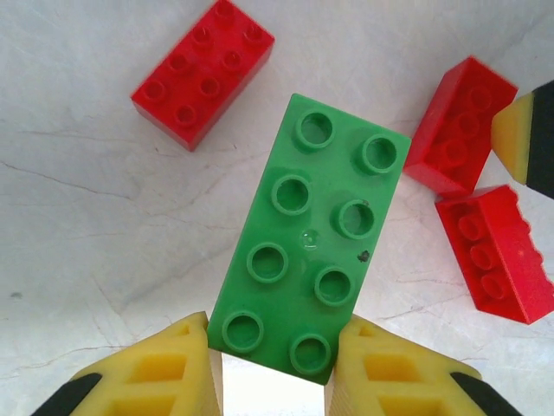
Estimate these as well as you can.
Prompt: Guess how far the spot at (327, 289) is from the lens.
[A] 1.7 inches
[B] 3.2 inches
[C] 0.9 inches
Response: B

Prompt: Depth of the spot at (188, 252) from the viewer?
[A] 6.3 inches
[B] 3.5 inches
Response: A

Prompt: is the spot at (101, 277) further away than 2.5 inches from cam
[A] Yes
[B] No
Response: A

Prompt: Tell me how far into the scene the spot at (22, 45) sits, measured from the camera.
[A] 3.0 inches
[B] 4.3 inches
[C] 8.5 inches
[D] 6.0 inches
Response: D

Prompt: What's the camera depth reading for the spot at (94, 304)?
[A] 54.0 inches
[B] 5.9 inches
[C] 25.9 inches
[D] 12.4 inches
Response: B

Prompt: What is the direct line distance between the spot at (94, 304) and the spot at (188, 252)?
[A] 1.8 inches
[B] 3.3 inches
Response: A

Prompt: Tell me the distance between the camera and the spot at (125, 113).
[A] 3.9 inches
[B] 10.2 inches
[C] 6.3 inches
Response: C

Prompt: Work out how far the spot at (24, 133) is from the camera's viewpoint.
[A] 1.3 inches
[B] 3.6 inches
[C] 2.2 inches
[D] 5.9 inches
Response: D

